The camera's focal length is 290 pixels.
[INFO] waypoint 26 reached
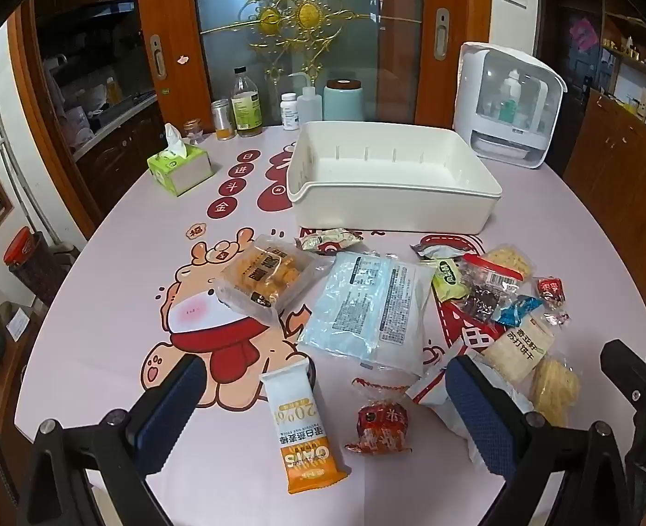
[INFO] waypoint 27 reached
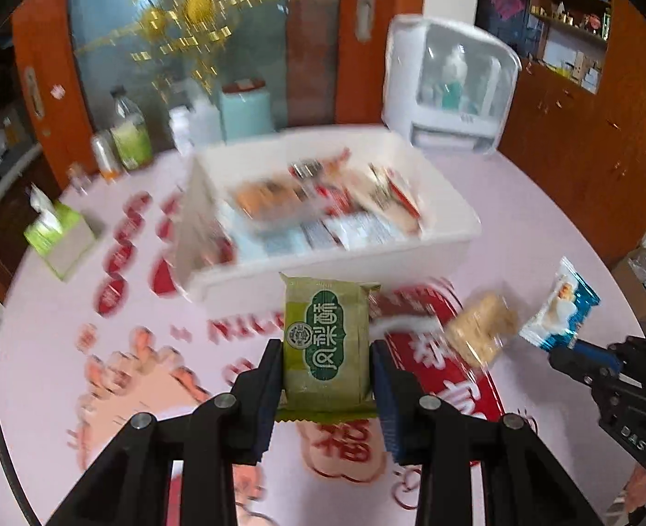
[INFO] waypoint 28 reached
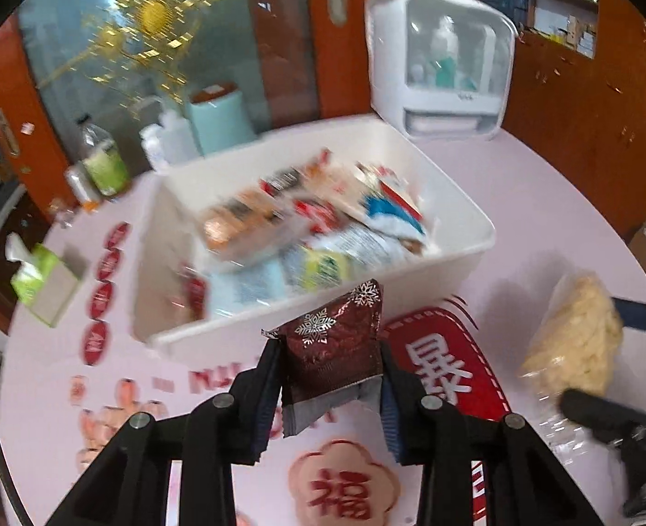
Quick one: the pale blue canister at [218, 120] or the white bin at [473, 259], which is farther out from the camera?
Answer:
The pale blue canister.
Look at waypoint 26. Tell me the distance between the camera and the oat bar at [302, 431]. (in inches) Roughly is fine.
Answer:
9 inches.
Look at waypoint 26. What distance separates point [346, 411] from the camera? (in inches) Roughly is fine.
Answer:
10 inches.
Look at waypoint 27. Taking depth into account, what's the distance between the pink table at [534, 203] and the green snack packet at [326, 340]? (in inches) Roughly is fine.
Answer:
23 inches.
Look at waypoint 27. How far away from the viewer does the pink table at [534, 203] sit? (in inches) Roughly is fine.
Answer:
19 inches.
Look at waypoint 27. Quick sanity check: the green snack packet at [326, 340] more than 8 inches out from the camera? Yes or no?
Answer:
No.
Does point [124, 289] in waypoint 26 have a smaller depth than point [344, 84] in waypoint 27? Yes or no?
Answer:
Yes.
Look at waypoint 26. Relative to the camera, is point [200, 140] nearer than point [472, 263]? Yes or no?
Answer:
No.
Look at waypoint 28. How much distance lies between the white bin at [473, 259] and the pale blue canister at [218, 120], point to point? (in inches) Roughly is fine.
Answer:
17 inches.
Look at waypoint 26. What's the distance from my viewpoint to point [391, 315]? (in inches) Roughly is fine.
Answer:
11 inches.
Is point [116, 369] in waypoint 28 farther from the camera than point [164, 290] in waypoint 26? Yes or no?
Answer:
No.
